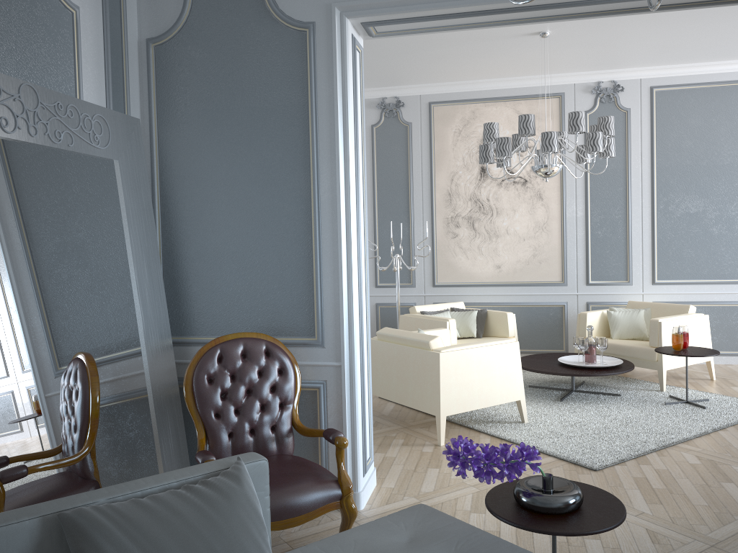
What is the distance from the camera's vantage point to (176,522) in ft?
4.33

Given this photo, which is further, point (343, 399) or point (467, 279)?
point (467, 279)

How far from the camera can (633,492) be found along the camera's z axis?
2.99 meters

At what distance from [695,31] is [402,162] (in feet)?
9.05

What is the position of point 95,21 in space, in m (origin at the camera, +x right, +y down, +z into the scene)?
(-1.15, -1.02, 2.68)

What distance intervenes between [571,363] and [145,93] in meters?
3.53

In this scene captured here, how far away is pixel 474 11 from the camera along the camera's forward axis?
9.01 feet

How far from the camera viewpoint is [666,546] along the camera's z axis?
2465mm

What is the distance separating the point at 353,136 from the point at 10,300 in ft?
4.99

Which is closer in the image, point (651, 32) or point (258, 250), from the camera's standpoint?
point (258, 250)

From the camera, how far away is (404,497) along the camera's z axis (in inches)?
118

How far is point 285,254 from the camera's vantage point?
9.49ft

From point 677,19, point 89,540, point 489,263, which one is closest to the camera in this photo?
point 89,540

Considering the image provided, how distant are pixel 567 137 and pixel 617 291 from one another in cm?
173

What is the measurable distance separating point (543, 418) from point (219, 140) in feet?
9.03

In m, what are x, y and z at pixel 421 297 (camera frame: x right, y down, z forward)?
(0.53, 0.32, 6.44)

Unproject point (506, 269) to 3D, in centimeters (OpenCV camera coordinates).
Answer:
(134, 4, 626)

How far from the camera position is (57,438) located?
2152 mm

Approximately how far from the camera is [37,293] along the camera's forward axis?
2156 millimetres

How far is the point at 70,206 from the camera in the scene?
7.80 ft

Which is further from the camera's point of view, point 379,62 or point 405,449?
point 379,62

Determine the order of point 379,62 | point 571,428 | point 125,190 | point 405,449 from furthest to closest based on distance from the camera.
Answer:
point 379,62 > point 571,428 > point 405,449 > point 125,190

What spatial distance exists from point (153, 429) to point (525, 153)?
459 cm
